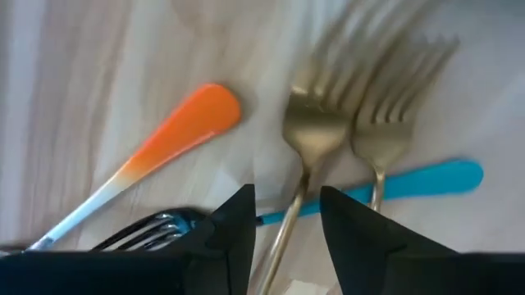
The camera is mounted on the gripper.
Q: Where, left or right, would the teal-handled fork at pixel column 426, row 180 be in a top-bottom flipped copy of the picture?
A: right
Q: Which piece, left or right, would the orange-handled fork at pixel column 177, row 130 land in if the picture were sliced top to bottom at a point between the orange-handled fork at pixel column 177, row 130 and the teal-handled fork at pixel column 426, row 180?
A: left
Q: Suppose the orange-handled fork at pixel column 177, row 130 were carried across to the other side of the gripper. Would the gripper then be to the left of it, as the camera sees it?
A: yes
